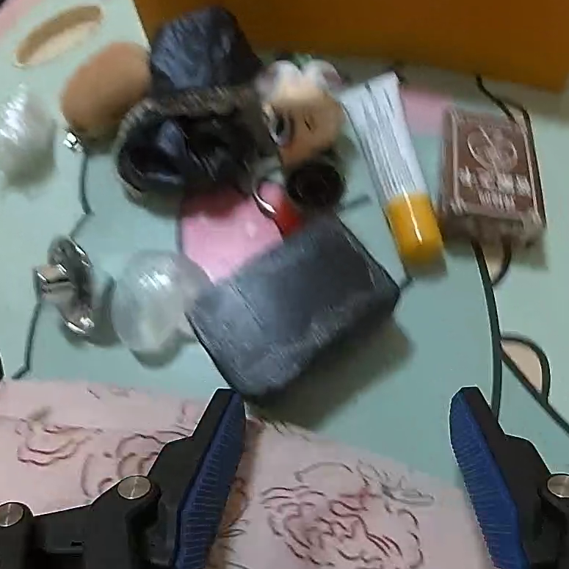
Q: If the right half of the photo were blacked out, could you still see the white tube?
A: no
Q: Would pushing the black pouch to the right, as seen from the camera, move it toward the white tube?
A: yes
